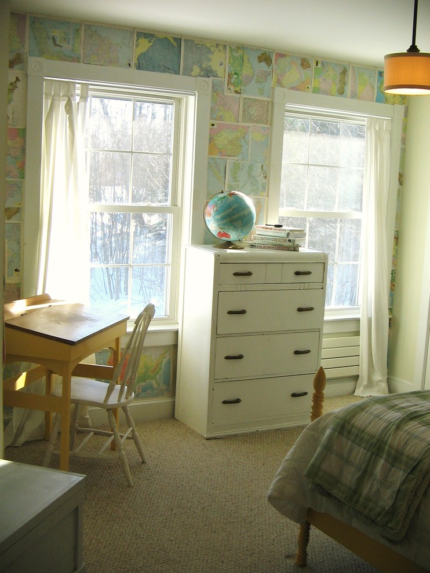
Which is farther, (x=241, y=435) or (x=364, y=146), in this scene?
(x=364, y=146)

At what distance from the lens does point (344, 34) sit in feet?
11.7

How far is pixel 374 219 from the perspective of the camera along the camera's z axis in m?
4.49

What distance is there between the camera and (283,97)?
4.09m

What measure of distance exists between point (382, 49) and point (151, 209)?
179cm

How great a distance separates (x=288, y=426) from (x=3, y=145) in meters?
2.63

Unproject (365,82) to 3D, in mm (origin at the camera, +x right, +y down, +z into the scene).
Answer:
(1086, -1475, 4371)

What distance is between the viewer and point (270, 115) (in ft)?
13.4

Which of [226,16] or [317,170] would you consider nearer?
[226,16]

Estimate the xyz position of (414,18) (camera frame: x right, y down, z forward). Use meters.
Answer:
(0.91, -1.23, 2.78)

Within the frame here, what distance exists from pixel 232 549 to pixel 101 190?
228cm

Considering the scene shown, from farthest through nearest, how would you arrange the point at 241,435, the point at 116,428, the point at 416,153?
1. the point at 416,153
2. the point at 241,435
3. the point at 116,428

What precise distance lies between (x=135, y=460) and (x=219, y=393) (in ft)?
2.11

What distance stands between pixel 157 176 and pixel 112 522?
7.13 feet

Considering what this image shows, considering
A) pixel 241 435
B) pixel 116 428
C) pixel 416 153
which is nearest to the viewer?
pixel 116 428

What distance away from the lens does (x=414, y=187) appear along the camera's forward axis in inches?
178

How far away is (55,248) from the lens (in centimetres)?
361

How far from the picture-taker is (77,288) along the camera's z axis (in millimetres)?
3660

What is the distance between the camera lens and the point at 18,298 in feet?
11.6

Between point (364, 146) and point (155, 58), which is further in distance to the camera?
point (364, 146)

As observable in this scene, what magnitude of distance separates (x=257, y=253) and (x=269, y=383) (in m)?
0.83

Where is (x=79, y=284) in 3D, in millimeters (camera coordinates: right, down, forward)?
(-819, -12, 3666)

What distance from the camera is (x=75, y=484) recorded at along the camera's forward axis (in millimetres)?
1701
